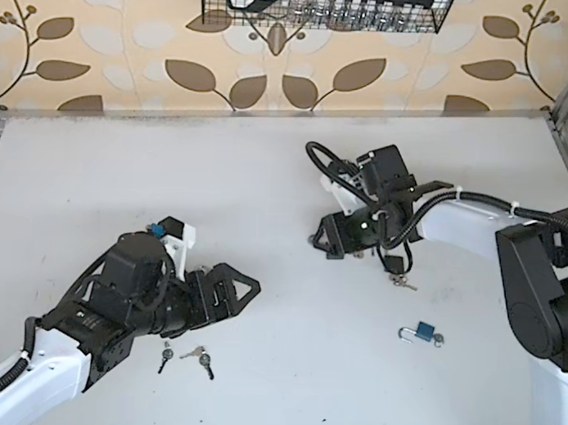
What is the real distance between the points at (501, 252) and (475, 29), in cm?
65.7
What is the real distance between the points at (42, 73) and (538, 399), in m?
1.01
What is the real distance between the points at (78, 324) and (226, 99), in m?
0.71
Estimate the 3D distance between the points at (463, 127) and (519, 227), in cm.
67.9
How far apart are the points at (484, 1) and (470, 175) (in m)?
0.31
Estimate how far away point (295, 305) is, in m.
0.99
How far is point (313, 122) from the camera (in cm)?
123.4
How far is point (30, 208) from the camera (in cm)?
108.9
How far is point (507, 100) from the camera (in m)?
1.24
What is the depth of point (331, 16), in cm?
90.4
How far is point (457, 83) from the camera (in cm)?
119.9
